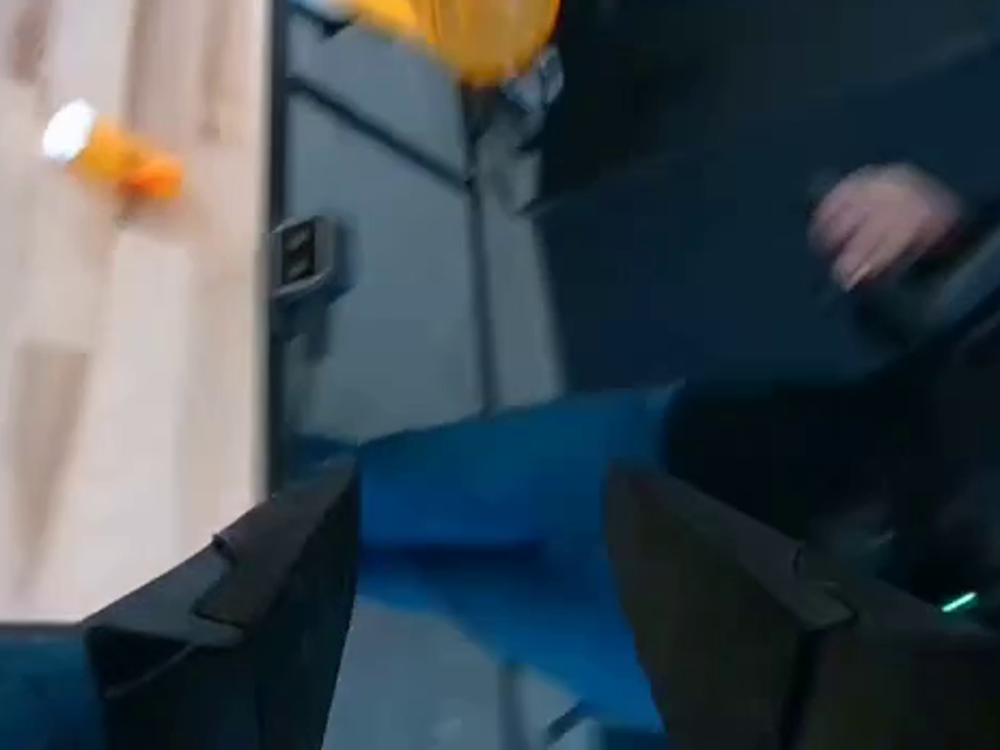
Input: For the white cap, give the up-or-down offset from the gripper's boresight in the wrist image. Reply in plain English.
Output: It's 5.3 centimetres up.
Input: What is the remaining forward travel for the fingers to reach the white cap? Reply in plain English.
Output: 25.9 centimetres.
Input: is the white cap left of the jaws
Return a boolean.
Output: true
